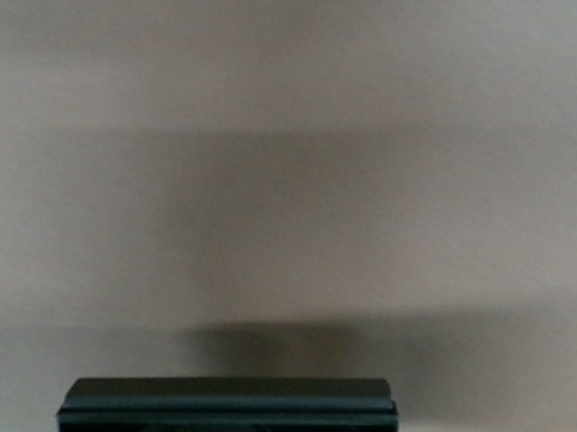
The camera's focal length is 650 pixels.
point (x=118, y=150) depth from viewpoint: 15 cm
measured depth of point (x=29, y=263): 16 cm
point (x=233, y=15) compared to point (x=290, y=331), nearer: Point (x=233, y=15)
Euclidean point (x=243, y=103)–point (x=64, y=286): 7 cm
